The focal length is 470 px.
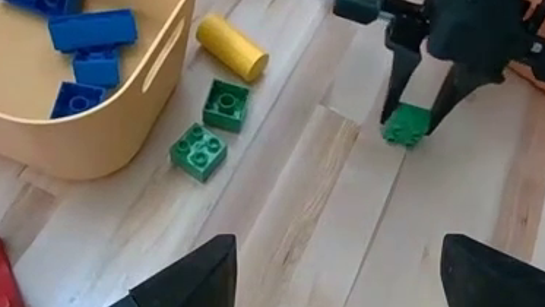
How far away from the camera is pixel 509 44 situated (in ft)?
0.95

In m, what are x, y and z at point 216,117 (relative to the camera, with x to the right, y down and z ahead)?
(-0.044, -0.028, 0.382)

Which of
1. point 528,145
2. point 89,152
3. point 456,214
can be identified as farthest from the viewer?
point 528,145

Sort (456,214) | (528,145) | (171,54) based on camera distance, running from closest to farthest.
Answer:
(171,54) < (456,214) < (528,145)

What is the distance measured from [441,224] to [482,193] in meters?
0.05

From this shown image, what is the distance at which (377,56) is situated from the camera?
457mm

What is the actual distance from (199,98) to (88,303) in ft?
0.60

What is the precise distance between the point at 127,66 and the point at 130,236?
146 millimetres

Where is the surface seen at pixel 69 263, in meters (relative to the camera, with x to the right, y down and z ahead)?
(-0.141, 0.077, 0.331)

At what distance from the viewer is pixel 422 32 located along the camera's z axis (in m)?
0.34

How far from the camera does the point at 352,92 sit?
433 millimetres

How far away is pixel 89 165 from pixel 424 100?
29.7 cm

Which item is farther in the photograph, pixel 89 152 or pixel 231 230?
pixel 231 230

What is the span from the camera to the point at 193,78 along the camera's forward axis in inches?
16.38

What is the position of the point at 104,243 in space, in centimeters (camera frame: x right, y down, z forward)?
(-12.0, 6.5, 34.1)

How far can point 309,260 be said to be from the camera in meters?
0.36

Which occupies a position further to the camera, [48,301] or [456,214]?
[456,214]

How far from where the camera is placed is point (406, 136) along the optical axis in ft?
1.32

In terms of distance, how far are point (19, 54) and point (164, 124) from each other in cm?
13.1

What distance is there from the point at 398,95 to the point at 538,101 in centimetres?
18.2

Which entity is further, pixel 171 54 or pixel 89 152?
pixel 171 54

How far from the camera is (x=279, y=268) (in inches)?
13.79

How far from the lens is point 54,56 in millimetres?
401
